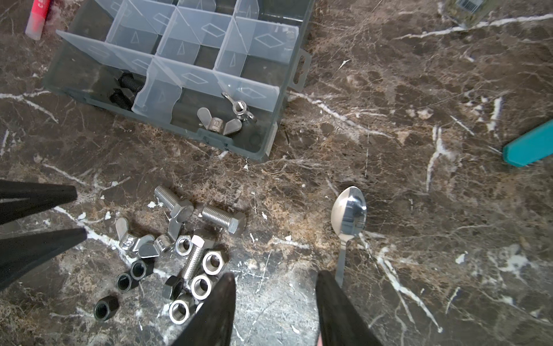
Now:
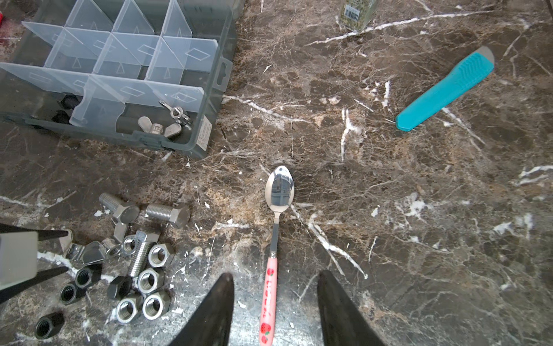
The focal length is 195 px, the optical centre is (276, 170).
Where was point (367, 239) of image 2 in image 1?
[447, 288]
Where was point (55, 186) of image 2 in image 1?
[110, 168]
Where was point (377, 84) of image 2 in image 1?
[483, 100]
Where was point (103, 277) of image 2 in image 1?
[155, 271]
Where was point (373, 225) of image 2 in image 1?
[457, 273]
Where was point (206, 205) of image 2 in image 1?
[264, 215]
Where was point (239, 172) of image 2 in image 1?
[302, 185]
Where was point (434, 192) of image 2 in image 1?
[543, 248]
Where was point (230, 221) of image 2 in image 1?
[288, 237]
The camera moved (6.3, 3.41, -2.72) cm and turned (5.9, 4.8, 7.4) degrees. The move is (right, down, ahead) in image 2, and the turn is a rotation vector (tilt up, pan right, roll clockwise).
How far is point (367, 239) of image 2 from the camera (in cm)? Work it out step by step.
Match in image 1: (447, 288)
Lens distortion: small, but non-square pixels can throw off triangulation
Depth by eye ≈ 22.3 cm
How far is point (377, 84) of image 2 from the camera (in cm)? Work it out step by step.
Match in image 1: (483, 100)
Lens distortion: small
With the camera's turn undone = (483, 100) rotated by (-5.9, -4.8, -7.4) degrees = (437, 104)
Shift in x = 437 − 377 = 60 px
Pixels from centre = 437 − 276 = 161 px
Depth = (focal length × move right − pixels from centre × move ahead) / shift = (195 × 6.3 − 161 × (-2.72)) / 60 = (1228.5 − (-437.92)) / 60 = 1666.42 / 60 = 27.8 cm
